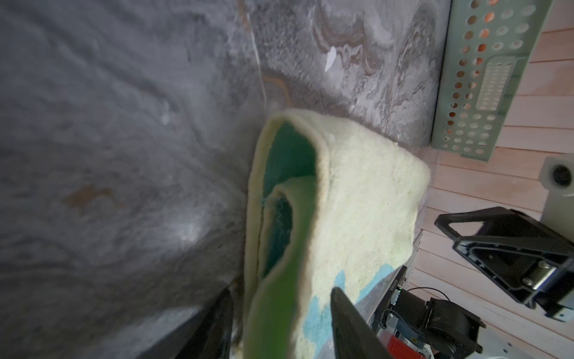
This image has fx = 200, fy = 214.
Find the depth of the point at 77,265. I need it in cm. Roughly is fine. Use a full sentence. The point at 77,265 sits 5 cm from the camera.
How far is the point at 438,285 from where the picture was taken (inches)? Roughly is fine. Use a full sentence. The point at 438,285 is at a depth of 27 in.
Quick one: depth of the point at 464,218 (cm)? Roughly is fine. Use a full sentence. The point at 464,218 appears at a camera distance of 24 cm.
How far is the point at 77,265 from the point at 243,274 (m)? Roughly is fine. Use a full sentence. Measured point to point, the point at 77,265 and the point at 243,274 are 0.06 m apart.
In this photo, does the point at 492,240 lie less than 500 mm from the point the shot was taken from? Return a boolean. True
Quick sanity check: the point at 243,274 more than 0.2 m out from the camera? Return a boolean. False
